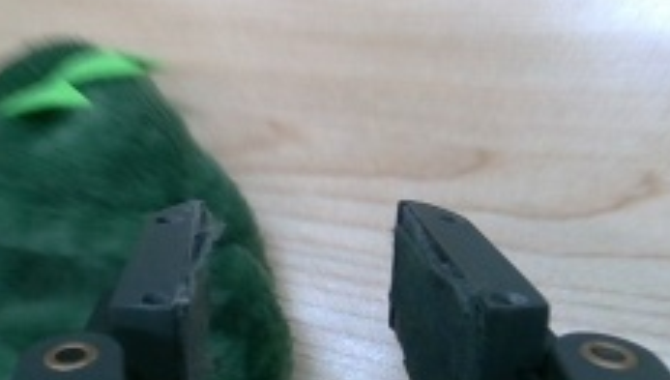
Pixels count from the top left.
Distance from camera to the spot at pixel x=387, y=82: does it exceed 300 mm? no
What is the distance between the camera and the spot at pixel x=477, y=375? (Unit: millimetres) about 75 mm
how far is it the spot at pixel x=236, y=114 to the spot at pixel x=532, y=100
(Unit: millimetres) about 74 mm
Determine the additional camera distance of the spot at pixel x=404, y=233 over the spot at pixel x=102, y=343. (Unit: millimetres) about 32 mm
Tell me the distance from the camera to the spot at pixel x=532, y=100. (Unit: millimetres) about 156 mm
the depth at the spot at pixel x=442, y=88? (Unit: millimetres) about 163 mm
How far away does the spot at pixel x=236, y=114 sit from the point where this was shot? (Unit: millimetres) about 170 mm
